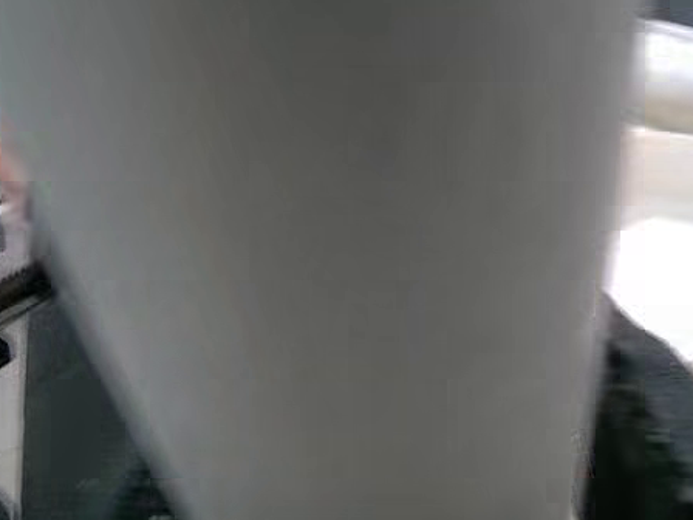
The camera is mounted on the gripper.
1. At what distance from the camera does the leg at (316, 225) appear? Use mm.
44
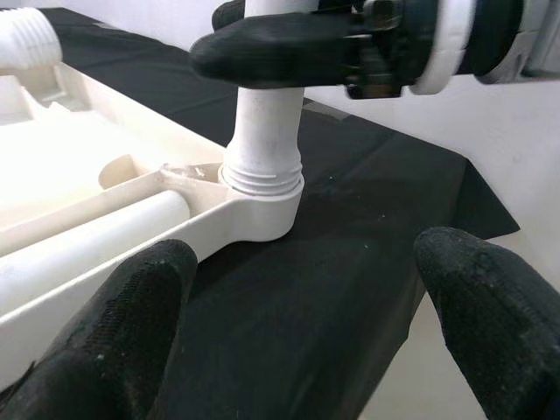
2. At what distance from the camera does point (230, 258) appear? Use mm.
221
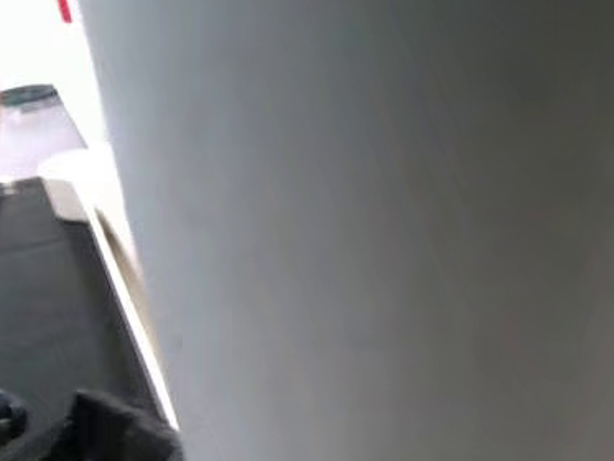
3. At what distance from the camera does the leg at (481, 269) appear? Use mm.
42
